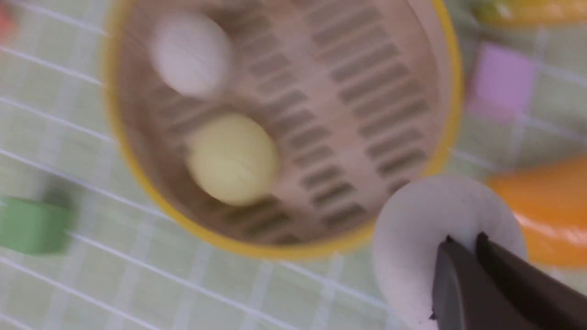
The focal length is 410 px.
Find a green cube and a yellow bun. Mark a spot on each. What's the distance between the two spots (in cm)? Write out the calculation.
Green cube: at (33, 220), depth: about 28.6 cm
Yellow bun: at (233, 161), depth: about 25.1 cm
Gap in the image plane: about 14.7 cm
Depth gap = 28.6 - 25.1 = 3.5 cm
Distance = sqrt(gap in the image plane^2 + depth gap^2) = sqrt(14.7^2 + 3.5^2) = 15.1 cm
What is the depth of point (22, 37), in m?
0.330
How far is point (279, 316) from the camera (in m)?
0.307
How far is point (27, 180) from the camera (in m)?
0.327
